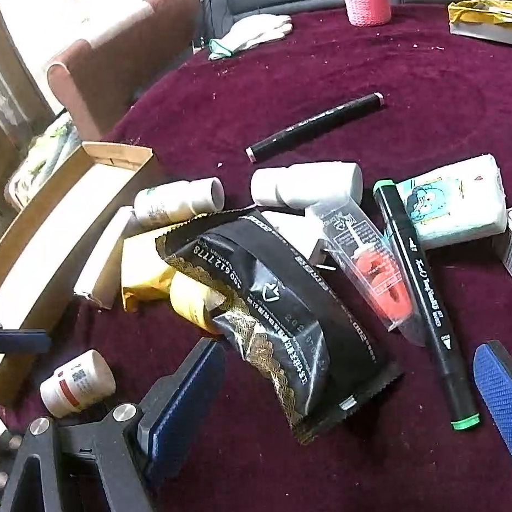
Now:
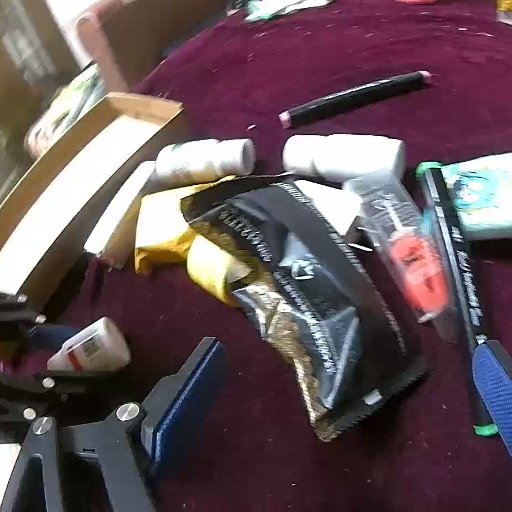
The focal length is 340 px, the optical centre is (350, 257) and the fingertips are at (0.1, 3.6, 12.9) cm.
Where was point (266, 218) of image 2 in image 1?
[234, 249]
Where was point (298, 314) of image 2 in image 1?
[272, 333]
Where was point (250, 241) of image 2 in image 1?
[223, 271]
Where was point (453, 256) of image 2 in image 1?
[412, 265]
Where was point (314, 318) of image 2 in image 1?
[286, 335]
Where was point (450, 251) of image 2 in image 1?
[408, 261]
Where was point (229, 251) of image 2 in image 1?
[203, 282]
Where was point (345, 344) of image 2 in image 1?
[315, 355]
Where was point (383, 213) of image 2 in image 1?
[344, 233]
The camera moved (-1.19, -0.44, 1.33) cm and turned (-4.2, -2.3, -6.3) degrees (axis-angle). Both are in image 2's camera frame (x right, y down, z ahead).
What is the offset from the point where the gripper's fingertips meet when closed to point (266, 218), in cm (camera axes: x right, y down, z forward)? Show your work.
In image 1: (234, 249)
Lens distortion: too large to triangulate
Depth ≈ 15.1 cm
Right of the camera = (x - centre x) · depth / focal length = (266 - 350) · 15.1 / 340 = -3.7 cm
Down from the camera = (y - centre y) · depth / focal length = (218 - 257) · 15.1 / 340 = -1.7 cm
From the fingertips = (right, down, depth) - fingertips = (-3.7, -1.7, 15.1) - (0.1, 3.6, 12.9) = (-3.8, -5.3, 2.2) cm
Would closing now pinch that exact spot? no
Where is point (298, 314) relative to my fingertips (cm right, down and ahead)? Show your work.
In image 1: (272, 333)
Lens distortion: too large to triangulate
Depth ≈ 14.4 cm
Right of the camera = (x - centre x) · depth / focal length = (298 - 350) · 14.4 / 340 = -2.2 cm
Down from the camera = (y - centre y) · depth / focal length = (314 - 257) · 14.4 / 340 = 2.4 cm
From the fingertips = (right, down, depth) - fingertips = (-2.2, 2.4, 14.4) - (0.1, 3.6, 12.9) = (-2.3, -1.2, 1.5) cm
Would closing now pinch that exact spot? no
